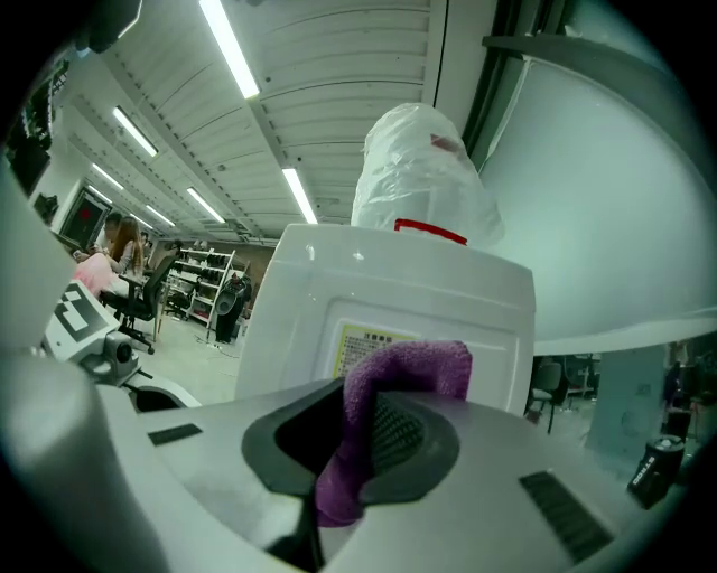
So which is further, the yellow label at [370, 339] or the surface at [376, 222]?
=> the surface at [376, 222]
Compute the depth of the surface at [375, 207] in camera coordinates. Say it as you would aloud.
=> twenty-four centimetres
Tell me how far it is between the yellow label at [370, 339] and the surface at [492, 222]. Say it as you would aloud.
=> twenty-five centimetres
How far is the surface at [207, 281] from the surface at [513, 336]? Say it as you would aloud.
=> four hundred ninety-nine centimetres
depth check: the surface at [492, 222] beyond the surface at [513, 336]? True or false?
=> true
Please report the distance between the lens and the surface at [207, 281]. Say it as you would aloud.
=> three hundred thirty-three centimetres
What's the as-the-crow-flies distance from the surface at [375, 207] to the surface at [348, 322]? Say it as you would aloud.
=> nineteen centimetres
